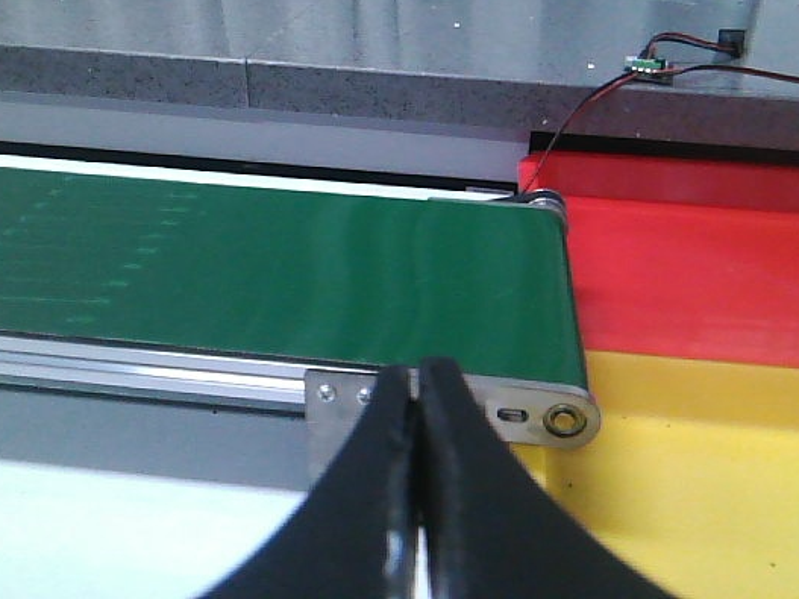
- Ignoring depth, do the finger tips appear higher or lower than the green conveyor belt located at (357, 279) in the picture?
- In the picture, the finger tips appear lower than the green conveyor belt located at (357, 279).
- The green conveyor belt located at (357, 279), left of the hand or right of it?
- My answer: left.
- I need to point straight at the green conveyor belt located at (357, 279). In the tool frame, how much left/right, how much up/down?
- Go 0.030 meters to the left and 0.079 meters down.
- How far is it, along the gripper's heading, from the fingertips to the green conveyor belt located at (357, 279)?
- 0.218 meters from the fingertips.
